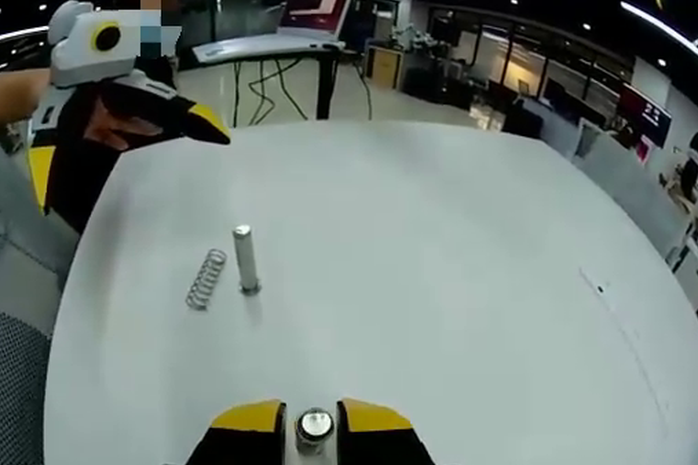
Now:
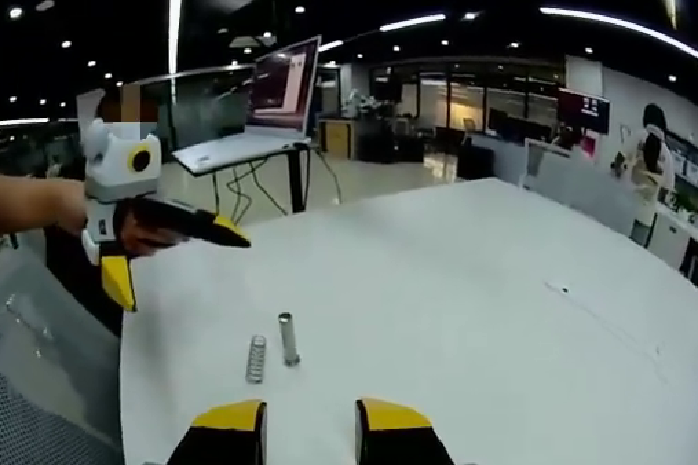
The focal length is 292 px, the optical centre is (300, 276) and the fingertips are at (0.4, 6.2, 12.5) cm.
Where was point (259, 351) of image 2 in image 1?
[214, 269]
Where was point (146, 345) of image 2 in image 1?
[100, 246]
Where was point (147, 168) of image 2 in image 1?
[116, 48]
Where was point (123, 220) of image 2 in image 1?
[91, 109]
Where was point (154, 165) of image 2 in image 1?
[127, 45]
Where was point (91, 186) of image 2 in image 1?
[52, 71]
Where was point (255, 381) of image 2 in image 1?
[198, 307]
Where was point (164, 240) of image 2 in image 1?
[139, 131]
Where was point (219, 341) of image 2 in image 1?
[173, 252]
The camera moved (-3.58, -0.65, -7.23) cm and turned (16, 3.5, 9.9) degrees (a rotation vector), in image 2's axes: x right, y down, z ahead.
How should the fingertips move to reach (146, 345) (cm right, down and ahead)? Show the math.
Match in image 1: (100, 246)
Lens distortion: too large to triangulate
Depth ≈ 30.2 cm
Right of the camera ≈ -18.0 cm
Down from the camera ≈ 8.1 cm
Offset = (right, down, depth) − fingertips = (-18.0, 8.1, 30.2) − (0.4, 6.2, 12.5) = (-18.4, 1.9, 17.7) cm
Between the fingers? no
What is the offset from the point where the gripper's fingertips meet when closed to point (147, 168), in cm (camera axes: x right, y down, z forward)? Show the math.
Match in image 1: (116, 48)
Lens distortion: too large to triangulate
Depth ≈ 24.2 cm
Right of the camera ≈ -14.8 cm
Down from the camera ≈ -10.5 cm
Offset = (right, down, depth) − fingertips = (-14.8, -10.5, 24.2) − (0.4, 6.2, 12.5) = (-15.2, -16.7, 11.7) cm
Between the fingers? no
